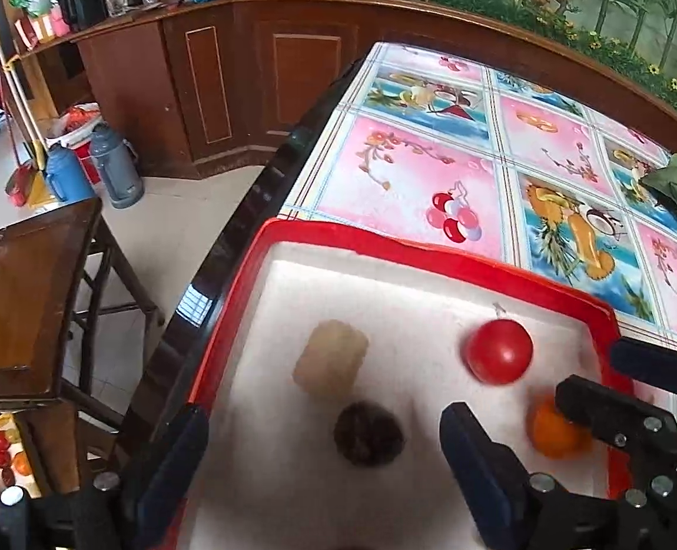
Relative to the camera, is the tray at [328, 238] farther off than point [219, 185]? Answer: No
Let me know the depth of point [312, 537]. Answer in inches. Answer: Point [312, 537] sits about 4.3 in away.
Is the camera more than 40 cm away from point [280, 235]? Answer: No
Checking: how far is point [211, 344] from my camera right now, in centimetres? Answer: I'd say 12.2 cm.
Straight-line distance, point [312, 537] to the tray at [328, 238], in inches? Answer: About 5.0 in, straight-line.
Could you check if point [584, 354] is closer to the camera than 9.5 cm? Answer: No
